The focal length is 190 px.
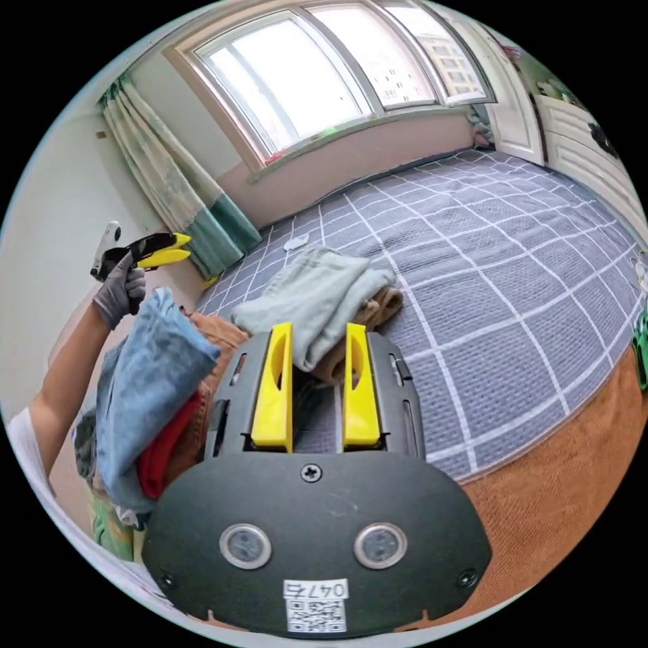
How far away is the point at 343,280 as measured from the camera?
0.43 metres

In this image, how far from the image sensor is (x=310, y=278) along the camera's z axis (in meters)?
0.50

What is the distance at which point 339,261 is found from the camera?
48.6 centimetres
